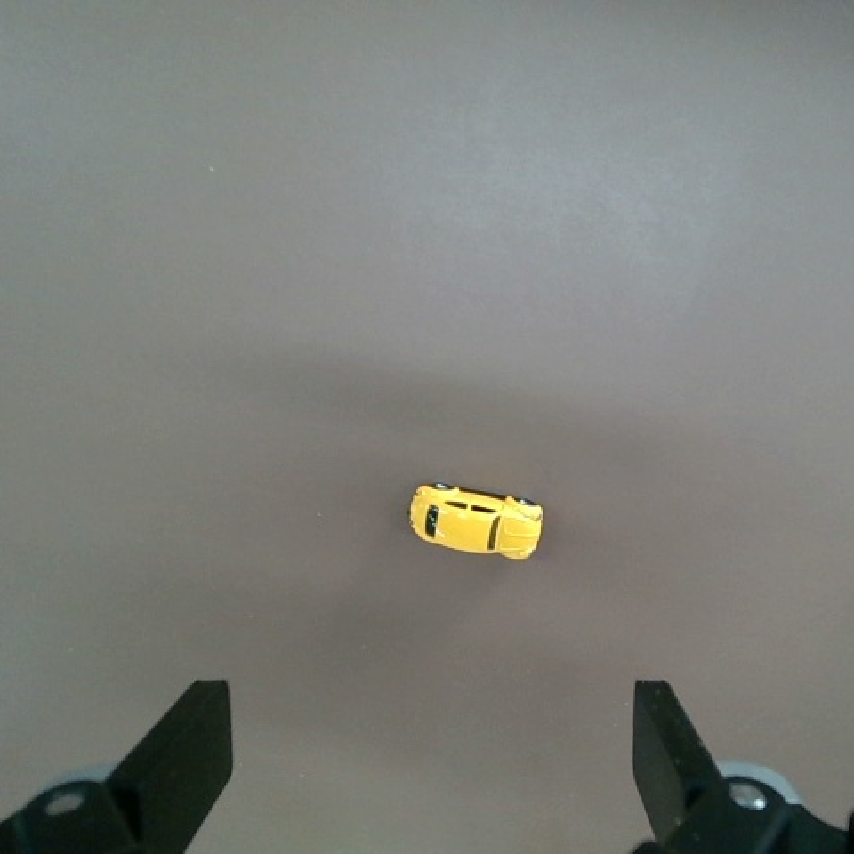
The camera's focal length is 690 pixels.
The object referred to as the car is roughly 0.106 meters long.
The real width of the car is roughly 0.048 meters.
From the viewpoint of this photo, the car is 0.535 meters away.
